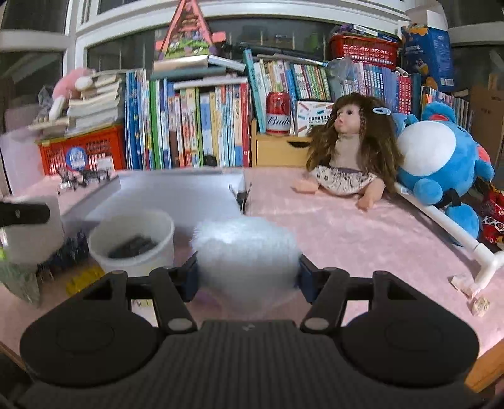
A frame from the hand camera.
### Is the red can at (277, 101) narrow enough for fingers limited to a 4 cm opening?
no

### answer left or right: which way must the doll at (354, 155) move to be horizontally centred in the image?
left

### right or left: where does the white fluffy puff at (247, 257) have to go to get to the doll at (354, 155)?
right

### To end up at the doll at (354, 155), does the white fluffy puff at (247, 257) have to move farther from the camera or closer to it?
farther

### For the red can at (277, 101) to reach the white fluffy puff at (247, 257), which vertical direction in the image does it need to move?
down

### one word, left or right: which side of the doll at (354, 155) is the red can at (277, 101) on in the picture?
left

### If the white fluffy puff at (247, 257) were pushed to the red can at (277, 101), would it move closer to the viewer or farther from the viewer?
farther

